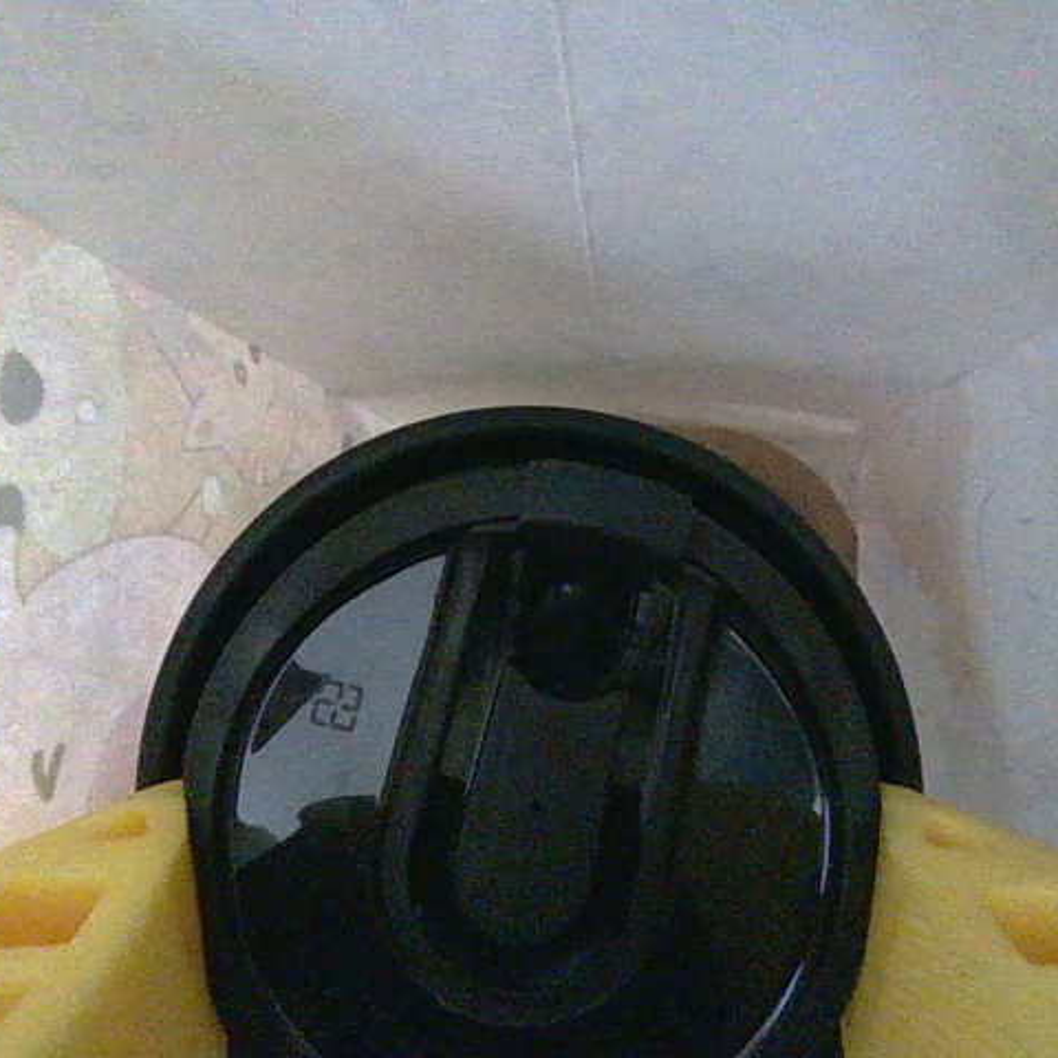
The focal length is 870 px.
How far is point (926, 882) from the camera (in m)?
0.070
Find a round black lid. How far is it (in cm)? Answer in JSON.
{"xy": [530, 715], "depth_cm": 8.3}
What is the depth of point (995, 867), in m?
0.072
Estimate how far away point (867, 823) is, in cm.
8.1
